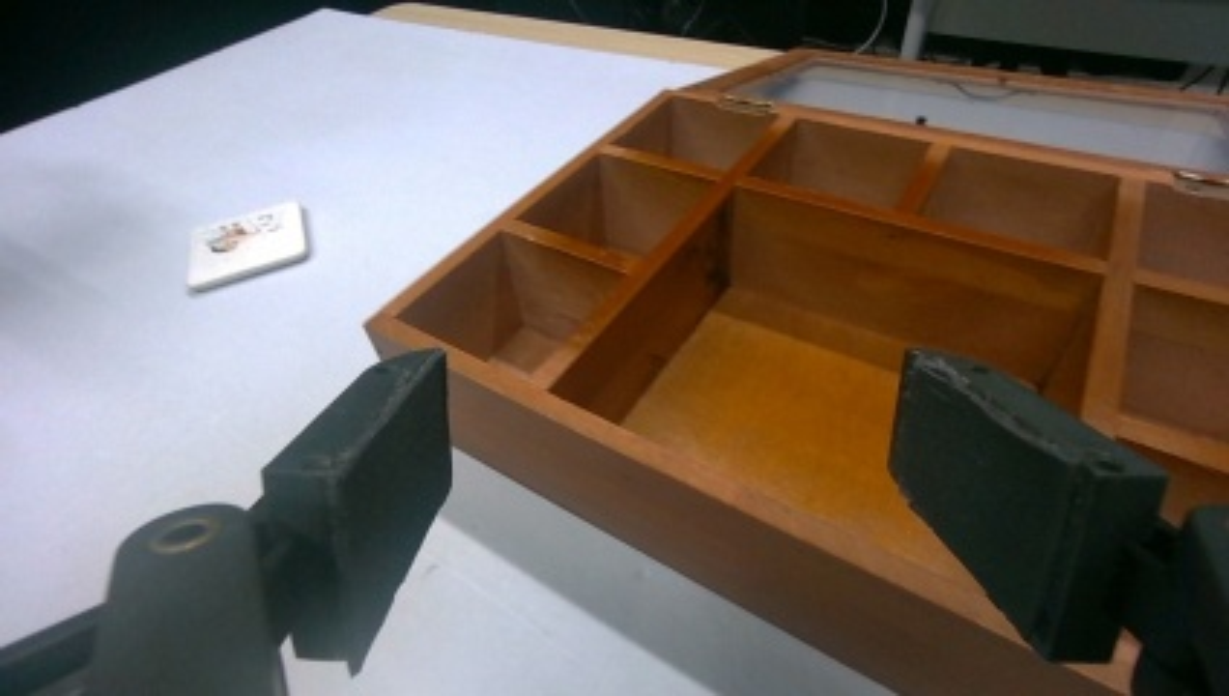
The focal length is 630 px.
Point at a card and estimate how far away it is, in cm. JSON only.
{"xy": [247, 245], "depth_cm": 32.9}
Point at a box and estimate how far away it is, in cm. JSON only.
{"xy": [581, 436], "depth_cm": 16.2}
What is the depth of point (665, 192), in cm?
26.0
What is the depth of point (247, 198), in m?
0.371
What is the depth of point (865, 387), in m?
0.225
